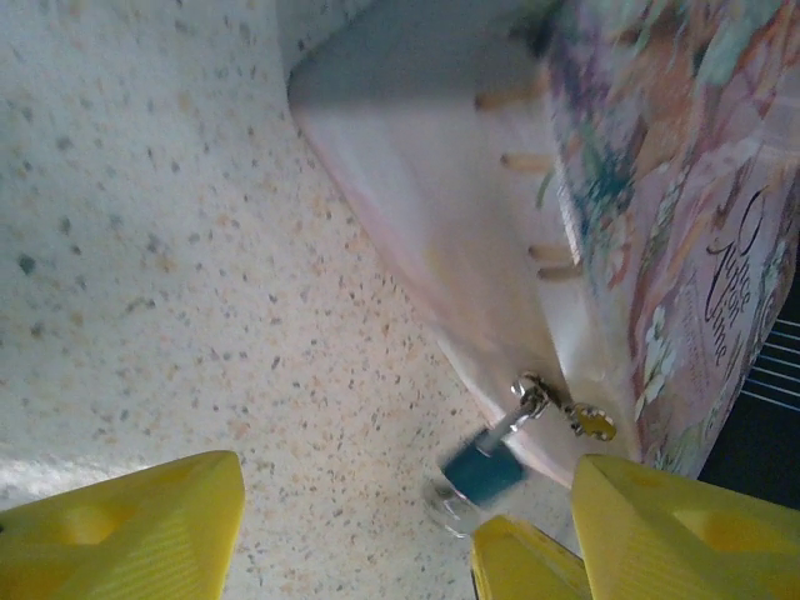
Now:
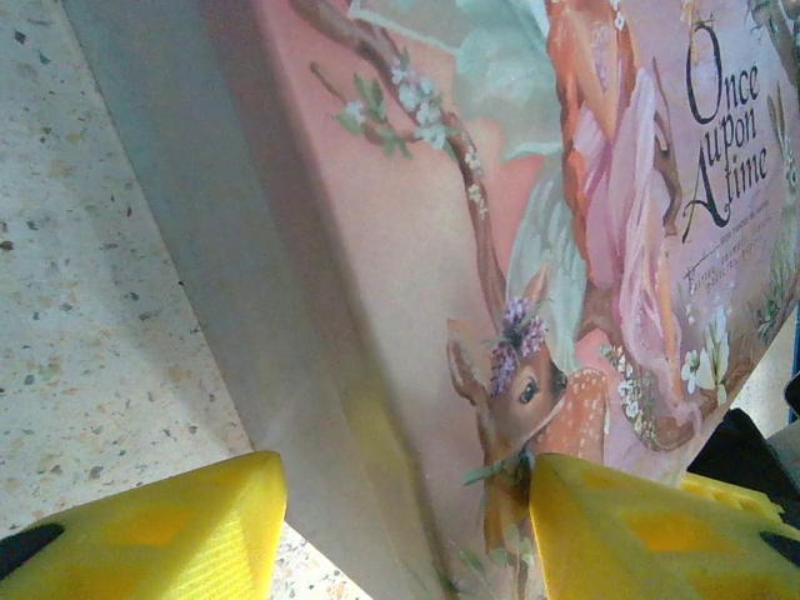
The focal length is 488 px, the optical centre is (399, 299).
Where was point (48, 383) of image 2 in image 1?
[59, 21]
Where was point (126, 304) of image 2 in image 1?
[169, 2]
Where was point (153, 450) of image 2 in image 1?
[128, 161]
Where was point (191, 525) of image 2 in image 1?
on the gripper
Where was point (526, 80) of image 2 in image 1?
out of view
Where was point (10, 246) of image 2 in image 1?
out of view
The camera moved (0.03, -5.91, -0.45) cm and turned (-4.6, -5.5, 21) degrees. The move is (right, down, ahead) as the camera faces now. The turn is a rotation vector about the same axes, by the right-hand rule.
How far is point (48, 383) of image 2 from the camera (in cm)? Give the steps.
Same point in image 1: (59, 21)
Lens distortion: small
Corrected for the turn = (59, 21) rotated by (4.6, 5.5, -21) degrees = (33, 120)
Disparity in y = 120 − 383 = -263 px
Pixels from centre = 120 − 299 = -179 px
Depth = (focal length × move down − pixels from centre × move ahead) / disparity = (488 × (-5.91) − (-179) × (-0.45)) / (-263) = (-2884.08 − 80.55) / (-263) = -2964.63 / (-263) = 11.3 cm
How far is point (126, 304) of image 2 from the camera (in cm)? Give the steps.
Same point in image 1: (169, 2)
Lens distortion: small
Corrected for the turn = (169, 2) rotated by (4.6, 5.5, -21) degrees = (118, 59)
Disparity in y = 59 − 304 = -245 px
Pixels from centre = 59 − 299 = -240 px
Depth = (focal length × move down − pixels from centre × move ahead) / disparity = (488 × (-5.91) − (-240) × (-0.45)) / (-245) = (-2884.08 − 108) / (-245) = -2992.08 / (-245) = 12.2 cm
